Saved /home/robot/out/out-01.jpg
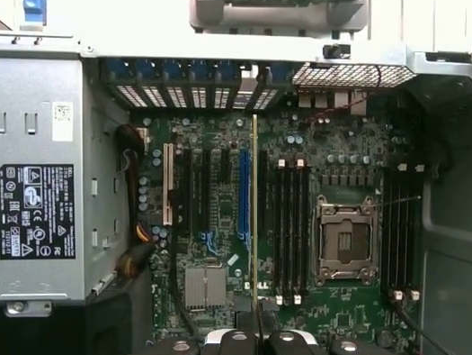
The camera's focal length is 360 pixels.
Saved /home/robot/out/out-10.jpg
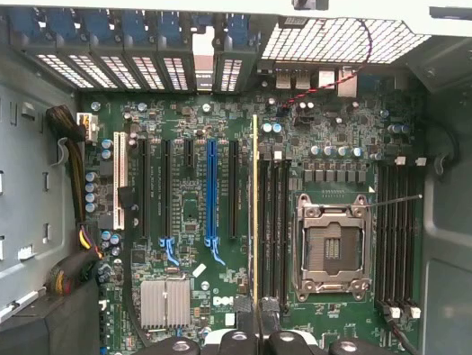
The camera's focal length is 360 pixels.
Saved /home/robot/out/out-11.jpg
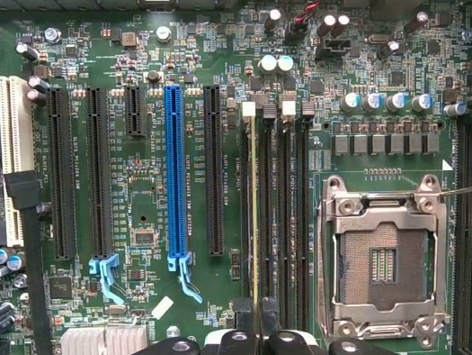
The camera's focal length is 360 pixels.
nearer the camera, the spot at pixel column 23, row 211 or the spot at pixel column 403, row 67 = spot at pixel column 23, row 211
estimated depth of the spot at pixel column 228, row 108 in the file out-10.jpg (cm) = 33.2
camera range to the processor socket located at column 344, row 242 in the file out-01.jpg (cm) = 39.7
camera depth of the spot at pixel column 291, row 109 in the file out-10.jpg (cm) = 33.6
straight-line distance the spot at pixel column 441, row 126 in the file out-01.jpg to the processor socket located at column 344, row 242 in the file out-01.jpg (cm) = 16.1
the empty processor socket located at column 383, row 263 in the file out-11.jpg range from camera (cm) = 19.9
